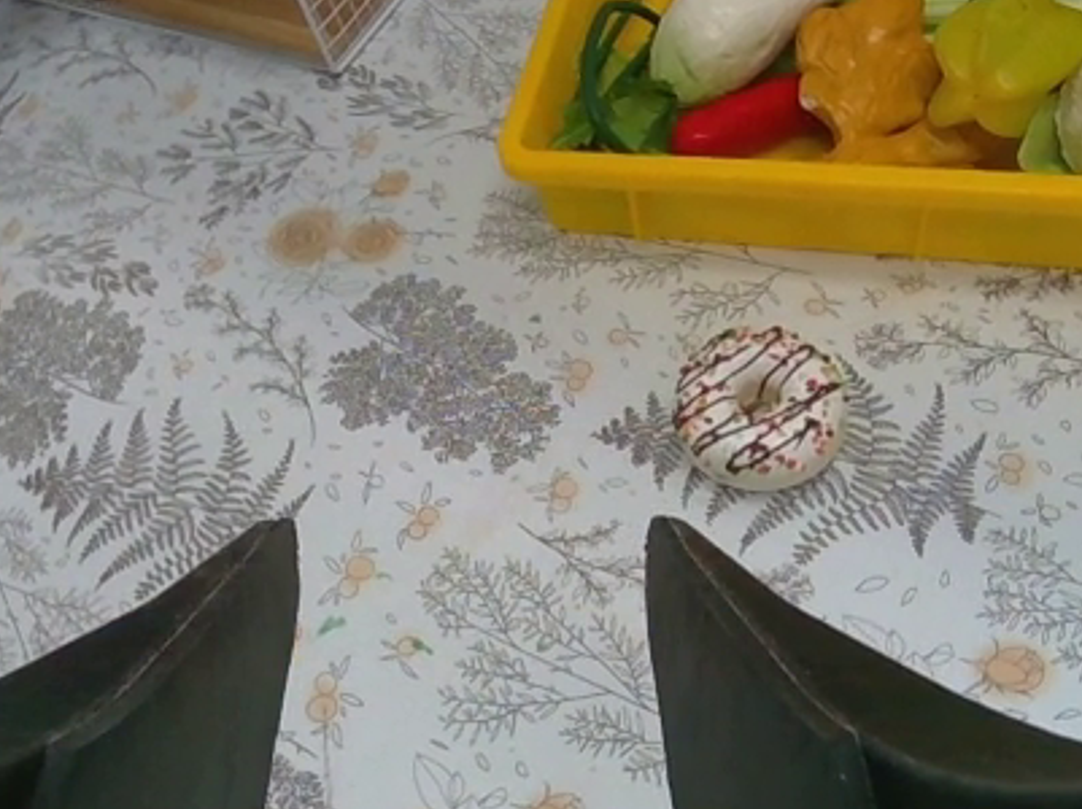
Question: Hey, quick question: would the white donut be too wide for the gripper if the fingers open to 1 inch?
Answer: yep

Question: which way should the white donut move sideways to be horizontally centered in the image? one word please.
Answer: left

